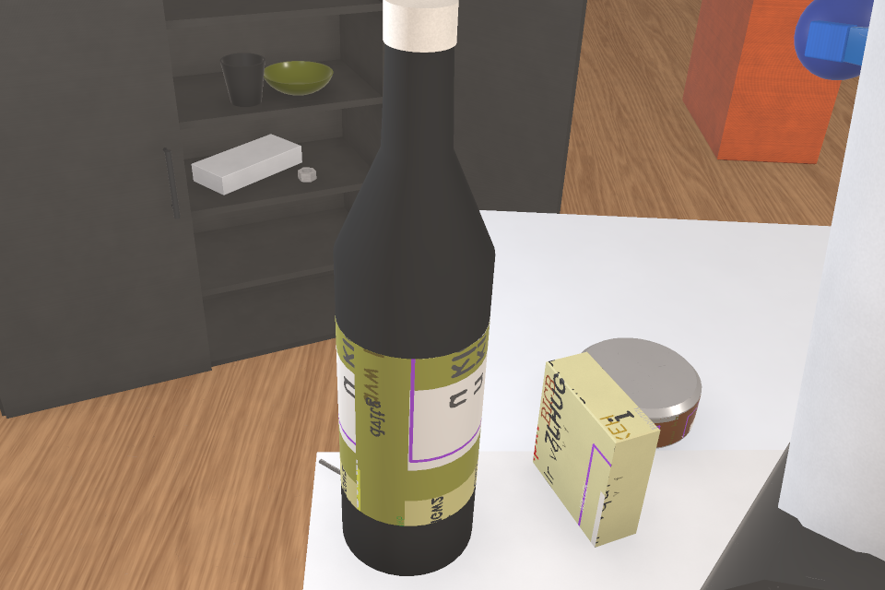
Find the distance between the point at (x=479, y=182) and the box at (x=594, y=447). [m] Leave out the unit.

1.165

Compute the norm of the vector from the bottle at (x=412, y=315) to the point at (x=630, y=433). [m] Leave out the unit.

0.151

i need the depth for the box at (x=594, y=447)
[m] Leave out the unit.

0.476

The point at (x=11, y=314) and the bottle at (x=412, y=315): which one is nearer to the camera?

bottle at (x=412, y=315)

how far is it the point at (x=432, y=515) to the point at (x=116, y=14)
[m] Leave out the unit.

1.174

